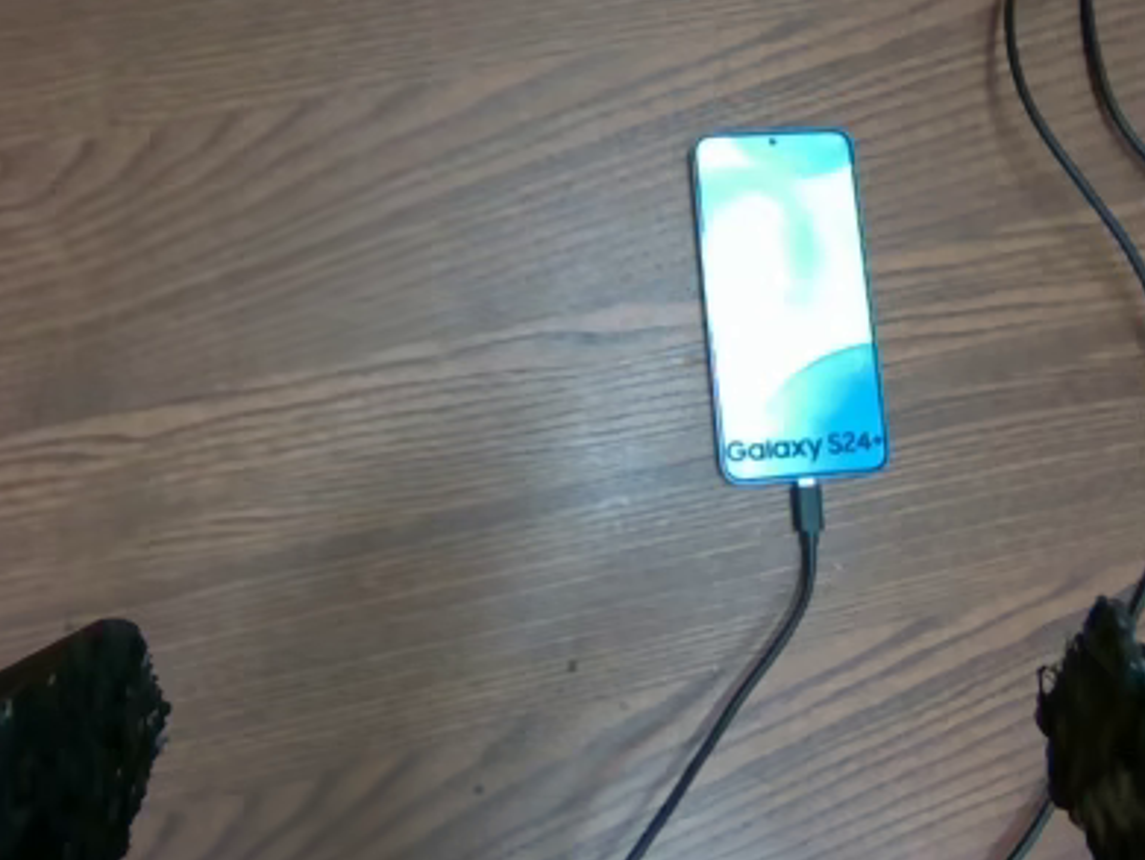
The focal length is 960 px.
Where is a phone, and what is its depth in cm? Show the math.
Position in the image: (800, 409)
Edges: (771, 132), (805, 476)
Apparent span = √((805 − 771)² + (476 − 132)²) = 346 px
Real span ≈ 15.7 cm
Depth = focal length × real span ÷ apparent span = 960 × 15.7 ÷ 346 = 43.6 cm
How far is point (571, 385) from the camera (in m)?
0.42
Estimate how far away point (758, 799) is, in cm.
40.0
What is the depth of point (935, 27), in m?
0.46
